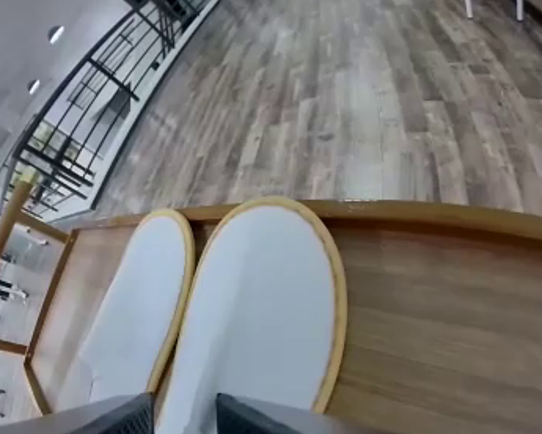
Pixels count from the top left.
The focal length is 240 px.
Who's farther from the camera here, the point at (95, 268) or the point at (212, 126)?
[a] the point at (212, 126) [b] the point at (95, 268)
[a]
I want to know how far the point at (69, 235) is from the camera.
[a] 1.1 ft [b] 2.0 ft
[a]
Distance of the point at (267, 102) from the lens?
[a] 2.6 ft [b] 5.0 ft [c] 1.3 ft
[b]
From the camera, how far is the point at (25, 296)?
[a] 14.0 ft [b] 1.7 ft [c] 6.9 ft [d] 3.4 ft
[c]
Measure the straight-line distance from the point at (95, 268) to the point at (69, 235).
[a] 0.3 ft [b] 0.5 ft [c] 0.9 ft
[b]
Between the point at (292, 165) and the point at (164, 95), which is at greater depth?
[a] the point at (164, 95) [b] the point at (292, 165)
[a]
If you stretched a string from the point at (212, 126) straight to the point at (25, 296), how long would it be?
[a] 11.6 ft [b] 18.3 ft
[a]
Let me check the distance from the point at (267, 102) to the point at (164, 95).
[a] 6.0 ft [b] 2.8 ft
[a]
